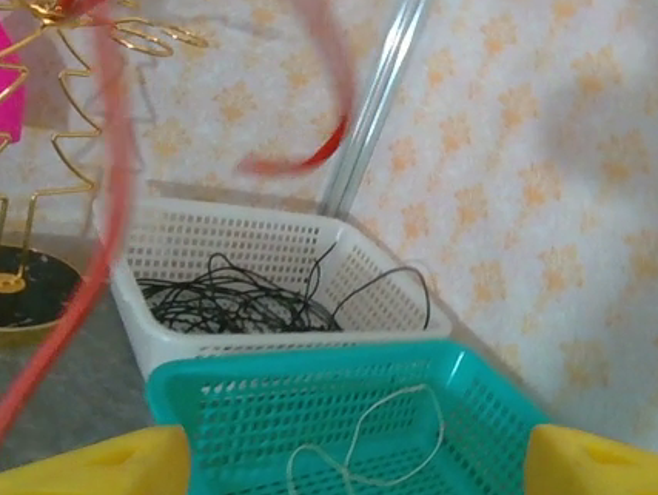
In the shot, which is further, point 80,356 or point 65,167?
point 65,167

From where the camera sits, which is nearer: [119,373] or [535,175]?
[119,373]

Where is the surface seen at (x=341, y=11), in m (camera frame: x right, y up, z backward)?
(0.016, 0.298, -0.752)

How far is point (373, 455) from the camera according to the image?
58.9cm

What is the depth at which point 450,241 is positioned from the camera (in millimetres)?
720

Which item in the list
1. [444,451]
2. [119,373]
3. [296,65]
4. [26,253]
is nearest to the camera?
[119,373]

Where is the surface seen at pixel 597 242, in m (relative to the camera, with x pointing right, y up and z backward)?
(0.257, 0.004, -0.564)

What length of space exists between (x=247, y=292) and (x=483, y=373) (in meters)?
0.309

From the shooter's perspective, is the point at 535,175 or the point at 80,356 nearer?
the point at 80,356

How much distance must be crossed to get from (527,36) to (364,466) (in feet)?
1.579

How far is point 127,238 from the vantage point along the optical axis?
0.683 meters

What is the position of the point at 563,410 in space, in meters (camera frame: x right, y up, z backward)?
(0.230, -0.160, -0.583)

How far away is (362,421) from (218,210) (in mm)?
306

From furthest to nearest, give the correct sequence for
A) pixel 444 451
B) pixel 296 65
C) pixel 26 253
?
pixel 296 65 > pixel 26 253 > pixel 444 451

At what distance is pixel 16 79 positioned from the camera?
575mm

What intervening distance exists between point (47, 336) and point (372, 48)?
1.726ft

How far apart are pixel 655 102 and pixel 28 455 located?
1.963 ft

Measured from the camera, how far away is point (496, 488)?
22.59 inches

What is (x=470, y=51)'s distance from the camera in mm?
710

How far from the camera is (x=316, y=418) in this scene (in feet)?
1.795

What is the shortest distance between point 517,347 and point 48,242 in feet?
1.798

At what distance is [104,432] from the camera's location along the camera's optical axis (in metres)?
0.511

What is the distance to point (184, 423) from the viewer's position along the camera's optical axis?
461 mm
